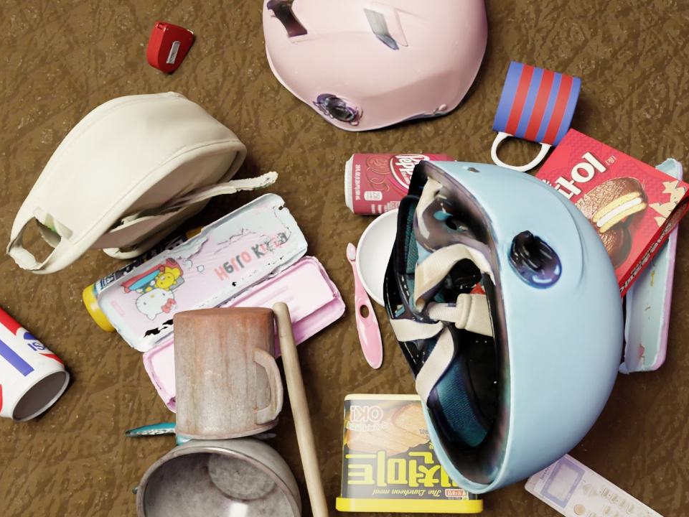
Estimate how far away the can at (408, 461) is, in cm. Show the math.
Opposite edges: (335, 499), (482, 500)
True size ≈ 13.8 cm
Size in the image = √((482 − 335)² + (500 − 499)²) = 147 px
Focal length ≈ 660 px
Distance from the camera = focal length × true size / size in the image = 660 × 13.8 / 147 = 62.0 cm
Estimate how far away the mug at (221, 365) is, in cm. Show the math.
Opposite edges: (228, 308), (228, 439)
True size ≈ 11.5 cm
Size in the image = 439 − 308 = 131 px
Distance from the camera = focal length × true size / size in the image = 660 × 11.5 / 131 = 57.9 cm
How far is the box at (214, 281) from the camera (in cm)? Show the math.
Opposite edges: (130, 347), (306, 241)
True size ≈ 20.6 cm
Size in the image = √((306 − 130)² + (347 − 241)²) = 205 px
Distance from the camera = focal length × true size / size in the image = 660 × 20.6 / 205 = 66.3 cm
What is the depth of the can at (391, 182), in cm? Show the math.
Opposite edges: (347, 160), (452, 160)
True size ≈ 11.1 cm
Size in the image = 452 − 347 = 105 px
Distance from the camera = focal length × true size / size in the image = 660 × 11.1 / 105 = 69.8 cm
